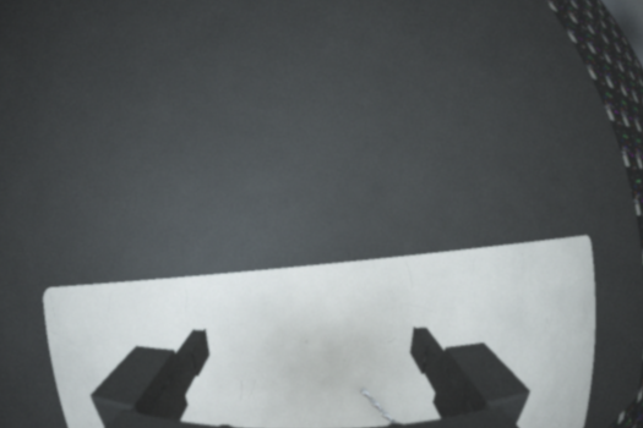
### How far ahead along the tool axis is the drill bit from the TCP, in cm? Use a full sentence.
In the pointing direction, the distance still to close between the jaws and the drill bit is 8.1 centimetres.

### How much approach distance remains between the fingertips and the spot at pixel (274, 0), in cm? Use a full sentence.
In the pointing direction, the distance still to close between the jaws and the spot at pixel (274, 0) is 20.3 centimetres.

### Quick one: lateral offset from the jaws to the spot at pixel (16, 169), in cm? Use a full sentence.
The horizontal offset in the image from the tool tip to the spot at pixel (16, 169) is 30.3 centimetres to the left.

